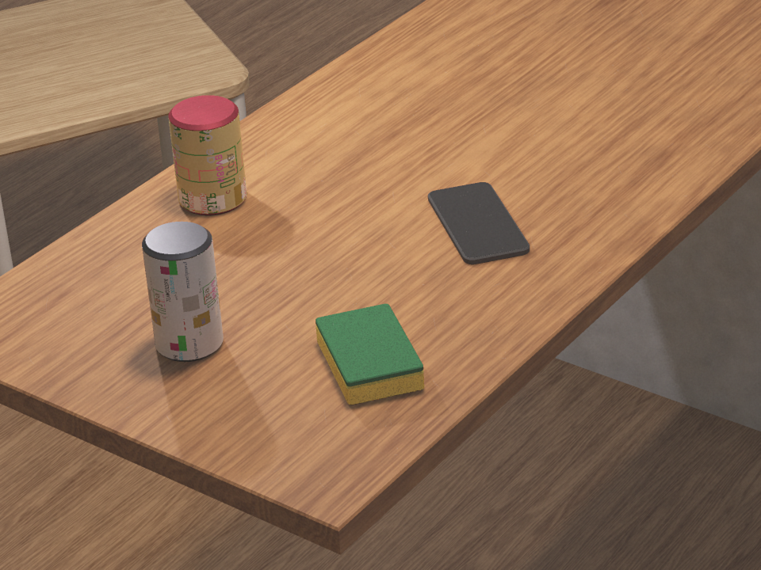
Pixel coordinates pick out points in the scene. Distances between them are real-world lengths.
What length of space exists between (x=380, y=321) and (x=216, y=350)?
0.528 ft

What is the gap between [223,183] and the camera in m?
2.155

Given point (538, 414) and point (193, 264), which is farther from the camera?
point (538, 414)

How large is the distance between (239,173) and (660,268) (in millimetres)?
945

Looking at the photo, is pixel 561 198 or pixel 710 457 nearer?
pixel 561 198

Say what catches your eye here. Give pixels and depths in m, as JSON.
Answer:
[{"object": "phone", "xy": [478, 223], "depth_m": 2.120}]

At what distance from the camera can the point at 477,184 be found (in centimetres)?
218.7

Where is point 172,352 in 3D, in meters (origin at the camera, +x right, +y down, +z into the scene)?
(-0.198, 0.064, 1.942)

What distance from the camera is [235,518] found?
2855 millimetres

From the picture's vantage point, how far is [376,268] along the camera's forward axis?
6.799 ft

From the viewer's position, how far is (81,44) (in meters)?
3.099

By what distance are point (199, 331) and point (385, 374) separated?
0.190m

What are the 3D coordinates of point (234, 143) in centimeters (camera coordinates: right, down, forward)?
(-15.4, -14.9, 214.4)

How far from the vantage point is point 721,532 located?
278.0 cm

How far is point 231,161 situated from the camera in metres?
2.149

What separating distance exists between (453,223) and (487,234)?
0.139 feet

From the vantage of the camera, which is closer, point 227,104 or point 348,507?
point 348,507

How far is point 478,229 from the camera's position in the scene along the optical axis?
2110 mm
